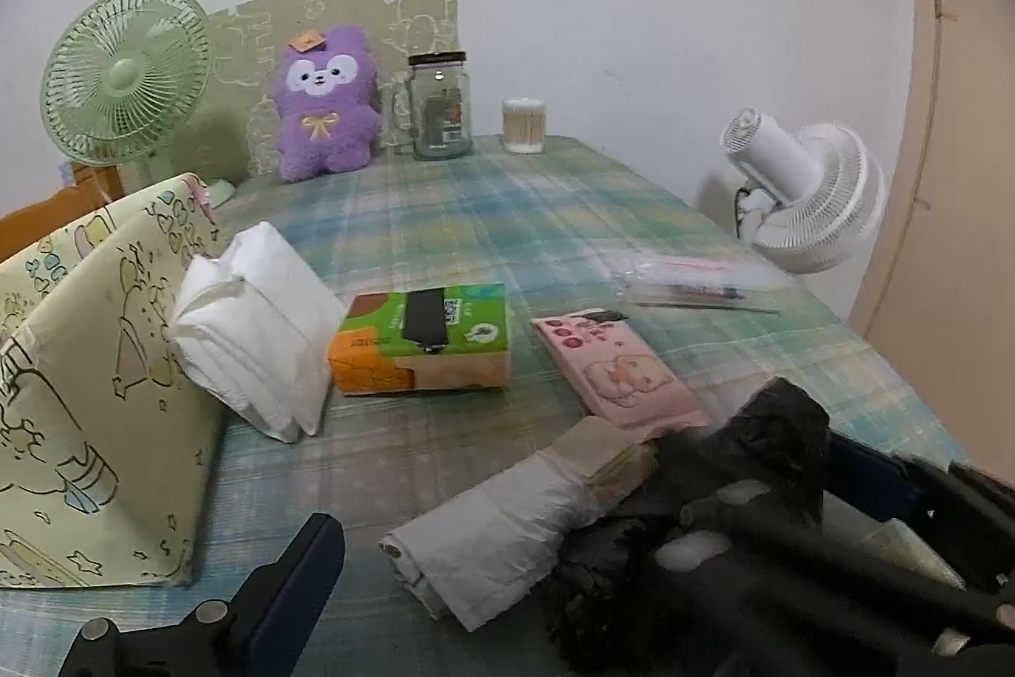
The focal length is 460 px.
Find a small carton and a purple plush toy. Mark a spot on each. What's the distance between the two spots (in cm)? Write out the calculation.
Small carton: pixel (442, 338), depth: about 17.0 cm
Purple plush toy: pixel (323, 88), depth: about 43.1 cm
Gap in the image plane: about 40.2 cm
Depth gap = 43.1 - 17.0 = 26.1 cm
Distance = sqrt(gap in the image plane^2 + depth gap^2) = sqrt(40.2^2 + 26.1^2) = 47.9 cm
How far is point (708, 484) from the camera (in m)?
0.101
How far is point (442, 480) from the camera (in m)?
0.154
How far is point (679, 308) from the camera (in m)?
0.233
